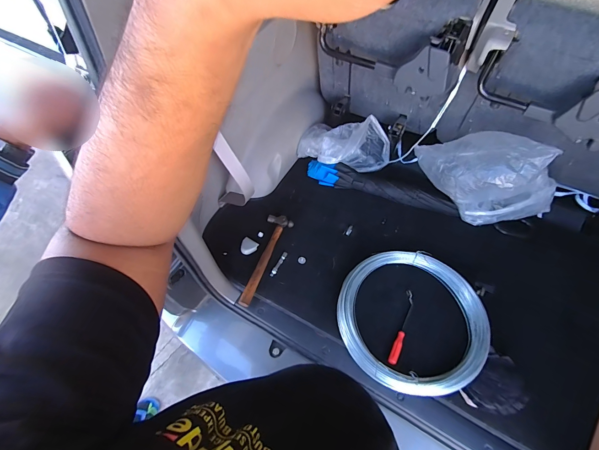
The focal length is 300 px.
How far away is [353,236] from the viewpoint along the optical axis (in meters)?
1.095

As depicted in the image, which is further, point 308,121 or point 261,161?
point 308,121

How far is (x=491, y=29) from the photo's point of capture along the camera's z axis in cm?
78.3

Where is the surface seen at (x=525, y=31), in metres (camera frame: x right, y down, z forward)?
(0.551, -0.474, 0.773)

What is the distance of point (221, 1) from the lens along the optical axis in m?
0.109

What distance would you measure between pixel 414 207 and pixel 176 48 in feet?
3.594

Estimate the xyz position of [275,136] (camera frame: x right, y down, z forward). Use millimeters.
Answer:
(-92, -326, 1124)

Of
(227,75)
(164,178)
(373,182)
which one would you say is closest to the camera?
(227,75)

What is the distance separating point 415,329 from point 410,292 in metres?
0.112

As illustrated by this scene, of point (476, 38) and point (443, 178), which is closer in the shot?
point (476, 38)

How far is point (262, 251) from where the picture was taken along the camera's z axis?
1.036m

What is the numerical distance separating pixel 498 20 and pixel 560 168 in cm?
60.2

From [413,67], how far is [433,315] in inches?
28.09

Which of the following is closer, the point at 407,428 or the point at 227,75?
the point at 227,75

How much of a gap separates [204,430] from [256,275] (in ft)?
2.464

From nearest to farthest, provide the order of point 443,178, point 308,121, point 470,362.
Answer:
1. point 470,362
2. point 443,178
3. point 308,121

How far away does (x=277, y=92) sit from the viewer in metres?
1.085

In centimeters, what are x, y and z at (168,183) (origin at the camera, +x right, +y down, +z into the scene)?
(-8.8, -2.7, 20.0)

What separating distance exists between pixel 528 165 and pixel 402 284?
47.8 centimetres

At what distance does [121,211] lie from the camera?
0.693 feet

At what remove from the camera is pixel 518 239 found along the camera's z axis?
1.072m

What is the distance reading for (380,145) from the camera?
4.015ft

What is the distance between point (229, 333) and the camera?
183.3 cm
